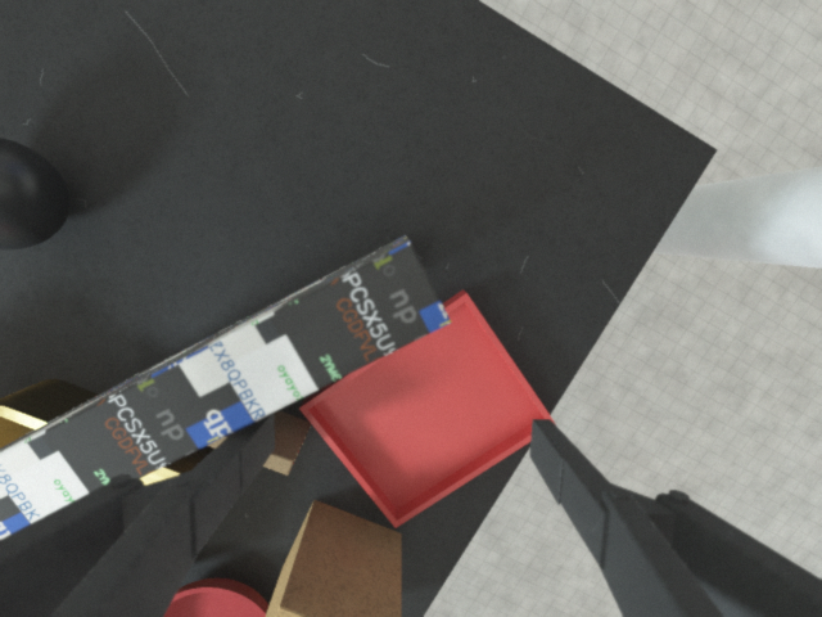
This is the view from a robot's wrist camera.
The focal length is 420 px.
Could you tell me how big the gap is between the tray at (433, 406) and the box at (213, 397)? 3 centimetres.
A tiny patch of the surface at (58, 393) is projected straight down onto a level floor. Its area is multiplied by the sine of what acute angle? 0 deg.
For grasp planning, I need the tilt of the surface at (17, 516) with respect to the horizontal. 0 deg.
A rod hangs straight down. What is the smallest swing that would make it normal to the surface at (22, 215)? 62 deg.
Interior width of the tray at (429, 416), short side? 11 centimetres.
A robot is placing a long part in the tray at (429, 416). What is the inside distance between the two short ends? 14 centimetres.
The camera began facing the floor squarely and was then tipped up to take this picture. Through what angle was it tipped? 11 deg.
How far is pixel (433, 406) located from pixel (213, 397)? 20 centimetres.
